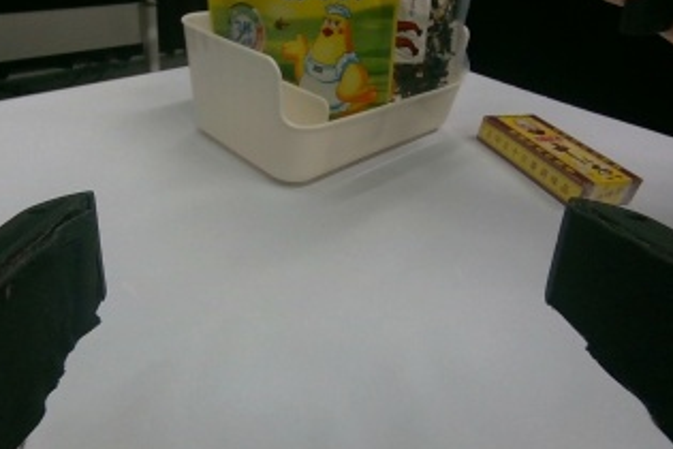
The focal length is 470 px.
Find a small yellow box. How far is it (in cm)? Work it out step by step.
Position in the image: (567, 167)
Edge pixels: (483, 119), (622, 202)
Span in the image = sqrt((622 - 483)^2 + (202 - 119)^2) = 162 px
True span: about 12.8 cm
Depth = focal length * true span / span in the image = 470 * 12.8 / 162 = 37.1 cm
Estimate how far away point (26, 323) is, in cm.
6.6
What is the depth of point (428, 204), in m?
0.334
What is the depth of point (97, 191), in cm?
30.9
